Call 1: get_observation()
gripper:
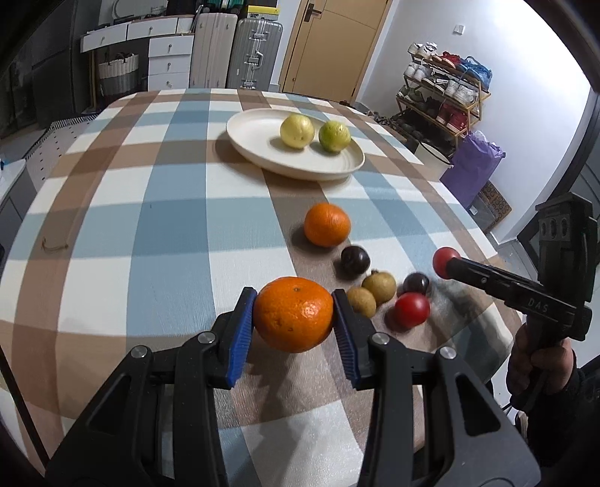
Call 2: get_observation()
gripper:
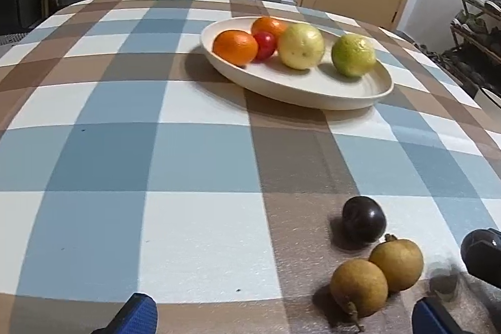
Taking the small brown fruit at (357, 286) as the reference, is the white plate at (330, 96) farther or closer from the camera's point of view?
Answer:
Farther
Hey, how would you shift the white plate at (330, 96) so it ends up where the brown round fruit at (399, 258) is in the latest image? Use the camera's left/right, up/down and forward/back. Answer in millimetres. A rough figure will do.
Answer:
21 millimetres right; 107 millimetres down; 79 millimetres back
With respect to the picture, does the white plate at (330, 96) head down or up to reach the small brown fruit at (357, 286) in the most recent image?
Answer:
Down
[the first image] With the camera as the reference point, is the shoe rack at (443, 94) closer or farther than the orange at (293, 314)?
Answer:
Farther
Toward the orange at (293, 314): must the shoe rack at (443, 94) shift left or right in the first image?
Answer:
Left
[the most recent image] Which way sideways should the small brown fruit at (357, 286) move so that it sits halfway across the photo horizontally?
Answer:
Left
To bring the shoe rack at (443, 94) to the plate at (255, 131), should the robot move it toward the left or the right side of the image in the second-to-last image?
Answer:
Left
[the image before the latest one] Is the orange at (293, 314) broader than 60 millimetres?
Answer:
Nope
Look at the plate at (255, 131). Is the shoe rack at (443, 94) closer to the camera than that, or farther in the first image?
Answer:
Farther
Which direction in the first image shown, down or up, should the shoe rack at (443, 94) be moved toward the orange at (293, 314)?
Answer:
Down
